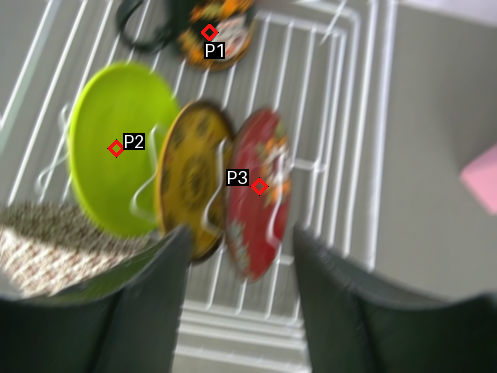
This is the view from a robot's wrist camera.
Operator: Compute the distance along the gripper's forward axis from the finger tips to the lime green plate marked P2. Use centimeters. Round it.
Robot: approx. 10 cm
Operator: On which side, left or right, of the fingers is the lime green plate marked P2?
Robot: left
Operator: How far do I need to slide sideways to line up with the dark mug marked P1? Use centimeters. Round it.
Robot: 4 cm to the left
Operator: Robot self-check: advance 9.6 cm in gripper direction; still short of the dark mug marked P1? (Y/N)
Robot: Y
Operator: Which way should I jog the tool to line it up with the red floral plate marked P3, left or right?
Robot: right
